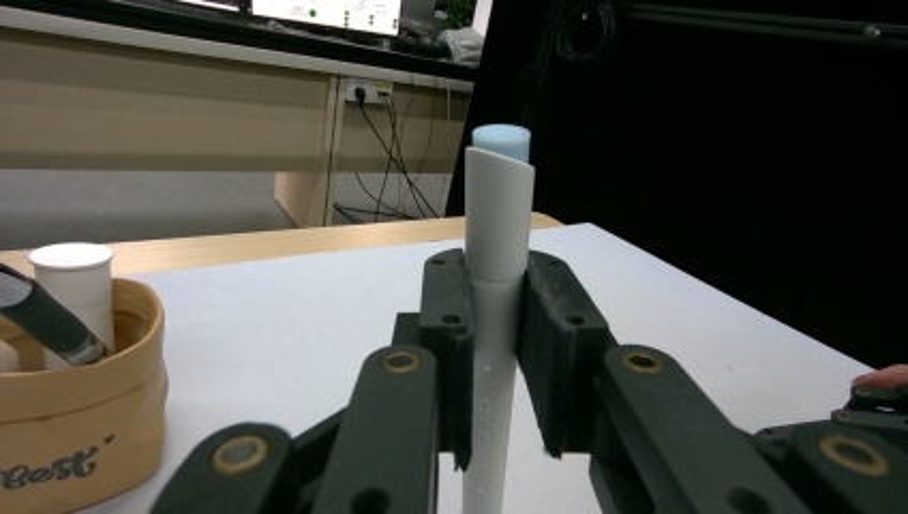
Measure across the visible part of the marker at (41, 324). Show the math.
Physical size ≈ 1.3 cm
Edge pixels: (32, 337), (58, 303)
Apparent size = sqrt((58 - 32)^2 + (337 - 303)^2) = 43 px
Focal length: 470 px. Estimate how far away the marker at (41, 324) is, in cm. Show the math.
Distance from the camera = focal length * physical size / apparent size = 470 * 1.3 / 43 = 14.2 cm
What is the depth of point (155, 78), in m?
1.31
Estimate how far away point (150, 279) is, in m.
0.35
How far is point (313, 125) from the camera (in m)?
1.58
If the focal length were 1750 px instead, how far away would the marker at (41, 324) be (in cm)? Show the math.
Distance from the camera = focal length * physical size / apparent size = 1750 * 1.3 / 43 = 52.9 cm
